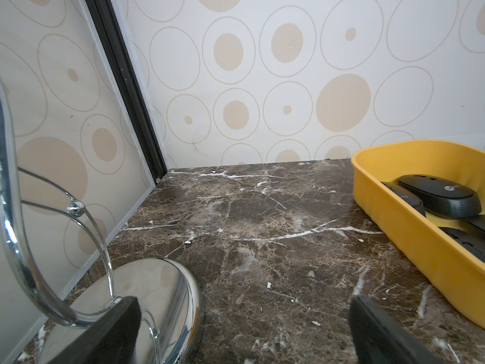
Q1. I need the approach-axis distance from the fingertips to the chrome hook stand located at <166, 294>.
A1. 9 cm

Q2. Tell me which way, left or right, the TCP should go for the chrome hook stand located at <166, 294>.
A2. left

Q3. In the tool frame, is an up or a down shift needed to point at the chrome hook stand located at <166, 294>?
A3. down

